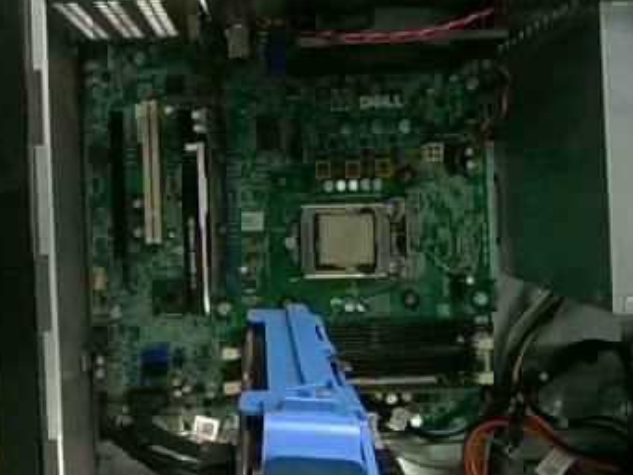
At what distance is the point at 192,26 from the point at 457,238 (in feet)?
0.668

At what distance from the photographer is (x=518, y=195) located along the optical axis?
43.2 cm

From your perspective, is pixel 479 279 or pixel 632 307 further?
pixel 479 279

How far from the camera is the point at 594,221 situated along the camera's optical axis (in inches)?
13.07

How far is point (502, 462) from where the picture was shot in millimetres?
446

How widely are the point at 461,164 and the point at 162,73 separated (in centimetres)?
19.0

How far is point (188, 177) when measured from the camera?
375 millimetres

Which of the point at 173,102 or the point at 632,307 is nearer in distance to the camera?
the point at 632,307

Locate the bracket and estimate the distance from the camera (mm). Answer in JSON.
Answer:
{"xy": [303, 448], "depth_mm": 123}

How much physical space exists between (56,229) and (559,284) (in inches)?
9.58

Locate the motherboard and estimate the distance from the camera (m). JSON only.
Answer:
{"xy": [314, 214], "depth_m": 0.442}

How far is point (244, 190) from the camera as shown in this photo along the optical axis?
44.4 centimetres

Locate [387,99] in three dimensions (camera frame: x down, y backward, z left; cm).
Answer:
(-8.5, -44.7, -4.2)

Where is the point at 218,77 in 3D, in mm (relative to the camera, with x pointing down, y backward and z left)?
(-97, -435, 60)

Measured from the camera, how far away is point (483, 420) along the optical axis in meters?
0.444

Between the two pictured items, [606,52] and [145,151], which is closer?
[606,52]

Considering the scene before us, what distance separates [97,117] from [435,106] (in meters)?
0.206

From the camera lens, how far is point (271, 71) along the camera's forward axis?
0.438 meters

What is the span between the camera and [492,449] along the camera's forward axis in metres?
0.451
